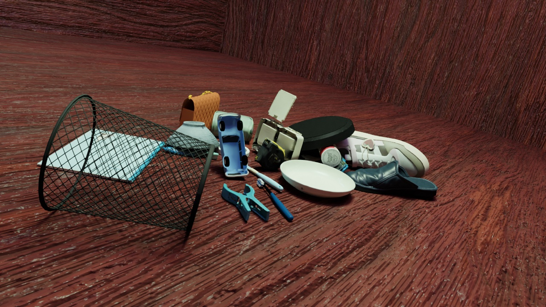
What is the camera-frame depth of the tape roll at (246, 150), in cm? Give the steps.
Edges: (215, 149), (250, 151)
Real size parallel to the image plane ≈ 9.3 cm
Size in the image = √((250 − 215)² + (151 − 149)²) = 35 px
Focal length ≈ 390 px
Distance from the camera = focal length × real size / size in the image = 390 × 9.3 / 35 = 103.6 cm
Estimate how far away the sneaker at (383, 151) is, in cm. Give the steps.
Edges: (336, 145), (429, 164)
Real size parallel to the image plane ≈ 27.8 cm
Size in the image = √((429 − 336)² + (164 − 145)²) = 95 px
Distance from the camera = focal length × real size / size in the image = 390 × 27.8 / 95 = 114.1 cm
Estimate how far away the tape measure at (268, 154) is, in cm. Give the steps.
Edges: (259, 146), (281, 163)
Real size parallel to the image plane ≈ 6.9 cm
Size in the image = √((281 − 259)² + (163 − 146)²) = 28 px
Distance from the camera = focal length × real size / size in the image = 390 × 6.9 / 28 = 96.1 cm
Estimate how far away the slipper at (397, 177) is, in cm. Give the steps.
Edges: (347, 174), (434, 183)
Real size parallel to the image plane ≈ 23.0 cm
Size in the image = √((434 − 347)² + (183 − 174)²) = 87 px
Distance from the camera = focal length × real size / size in the image = 390 × 23.0 / 87 = 103.1 cm
